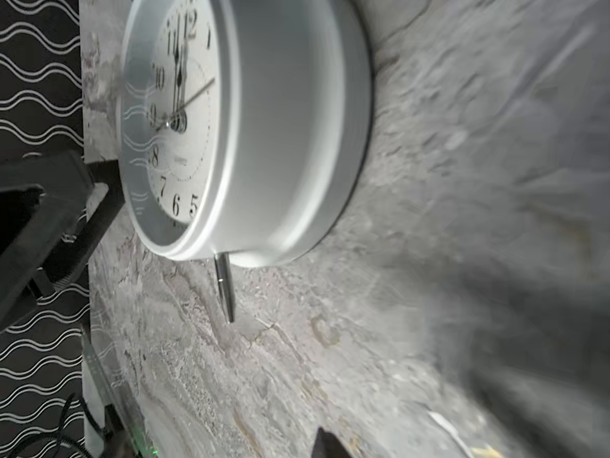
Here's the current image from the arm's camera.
[request] Which object has the greater depth, point (183, 251) or point (162, 220)?
[reply] Point (162, 220)
[request] how about point (546, 61), is it farther than 50 millimetres from the camera
True or false?
[reply] True
[request] please estimate depth for the alarm at (283, 110)
[reply] 108 millimetres
[request] What's the camera depth reading for point (290, 141)?
[reply] 112 millimetres
